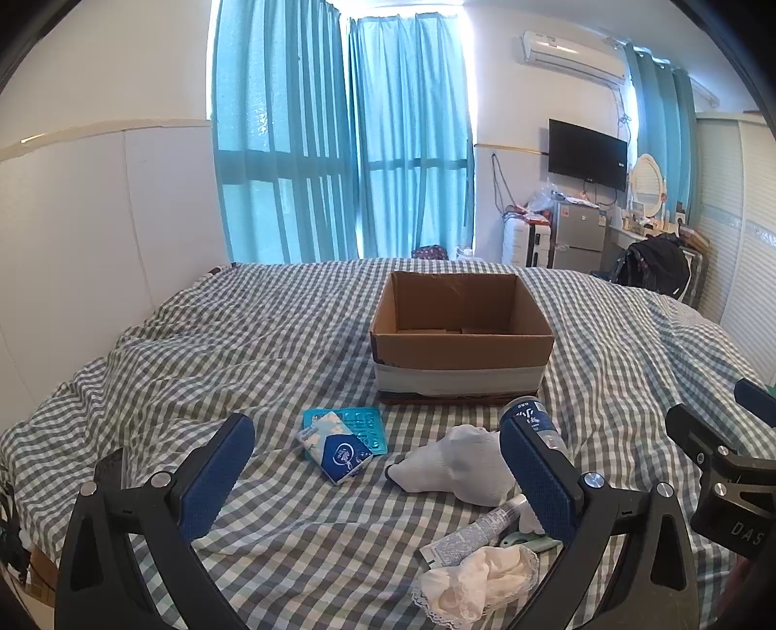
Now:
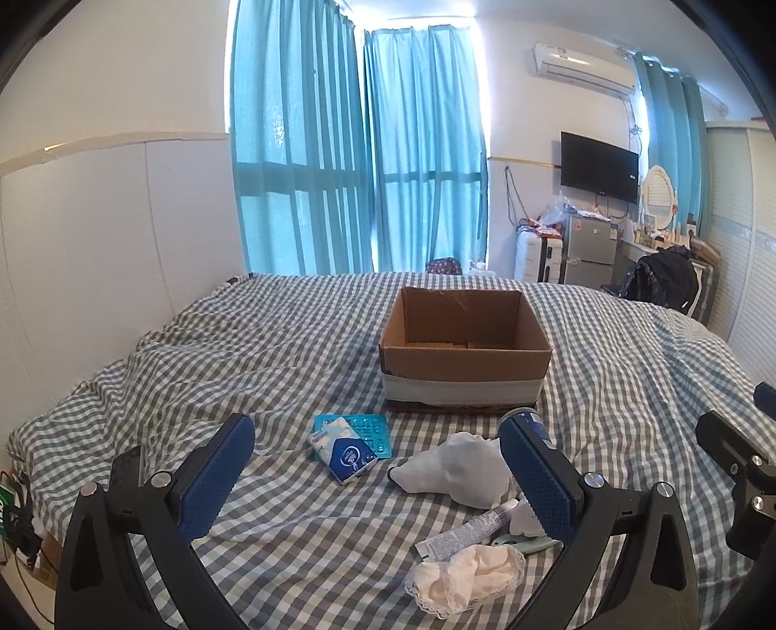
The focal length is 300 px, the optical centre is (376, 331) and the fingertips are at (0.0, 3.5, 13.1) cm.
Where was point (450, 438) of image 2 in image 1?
[452, 432]
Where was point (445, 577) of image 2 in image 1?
[455, 585]
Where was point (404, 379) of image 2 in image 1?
[397, 369]
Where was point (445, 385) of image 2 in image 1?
[441, 374]
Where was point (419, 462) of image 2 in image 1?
[418, 458]
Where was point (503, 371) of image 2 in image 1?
[504, 358]
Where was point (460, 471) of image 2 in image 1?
[463, 467]
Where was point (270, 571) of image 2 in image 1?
[265, 585]
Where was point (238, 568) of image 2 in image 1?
[230, 583]
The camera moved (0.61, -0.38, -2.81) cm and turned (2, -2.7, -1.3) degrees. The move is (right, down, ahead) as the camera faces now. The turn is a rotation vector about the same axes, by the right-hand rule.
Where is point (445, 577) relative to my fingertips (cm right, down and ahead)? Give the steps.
In image 1: (455, 585)
Lens distortion: too large to triangulate
Estimated depth: about 16.9 cm
Right of the camera: about 5.3 cm
Down from the camera: about 19.1 cm
Offset = (right, down, depth) - fingertips = (5.3, 19.1, 16.9) - (0.0, 3.5, 13.1) = (5.3, 15.6, 3.8) cm
If I closed now, would that point be between the fingertips? no
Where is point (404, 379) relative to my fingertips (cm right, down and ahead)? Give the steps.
In image 1: (397, 369)
Lens distortion: small
Corrected for the turn = (397, 369) rotated by (-2, 2.7, 1.3) degrees = (410, 381)
Disparity in x = 410 - 404 = 6 px, too small to triangulate
Estimated depth: about 37.7 cm
Right of the camera = (x - centre x) * depth / focal length = (404 - 376) * 37.7 / 300 = 3.5 cm
Down from the camera = (y - centre y) * depth / focal length = (379 - 331) * 37.7 / 300 = 6.0 cm
Offset = (right, down, depth) - fingertips = (3.5, 6.0, 37.7) - (0.0, 3.5, 13.1) = (3.5, 2.5, 24.6) cm
If I closed now, would that point be between the fingertips? no
